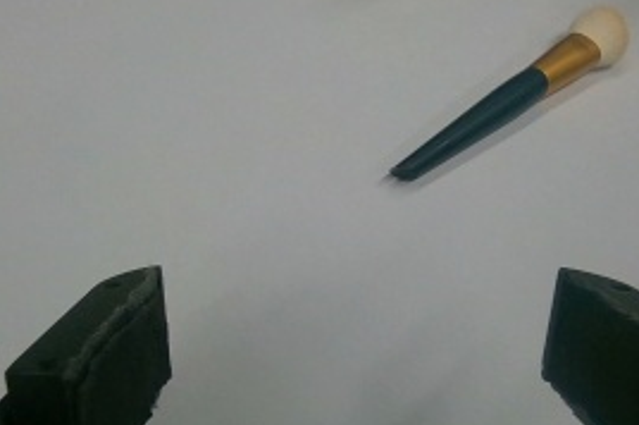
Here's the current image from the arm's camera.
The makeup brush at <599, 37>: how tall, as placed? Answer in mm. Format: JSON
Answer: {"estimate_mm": 23}
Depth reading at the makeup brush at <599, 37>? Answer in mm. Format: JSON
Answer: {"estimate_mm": 271}
